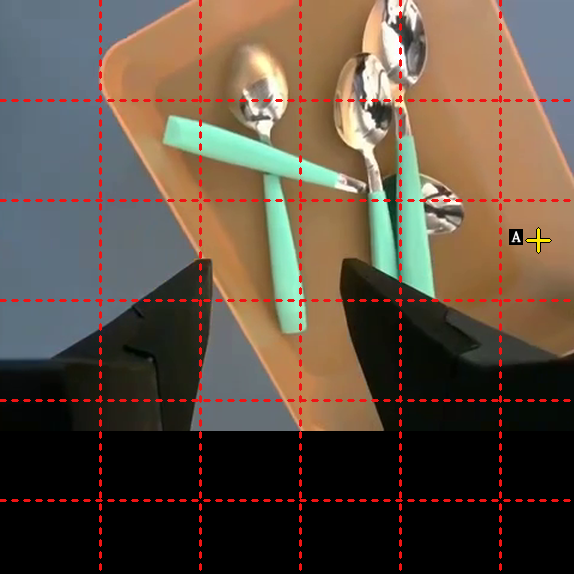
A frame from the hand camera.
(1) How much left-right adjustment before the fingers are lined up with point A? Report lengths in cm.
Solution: right: 17.5 cm
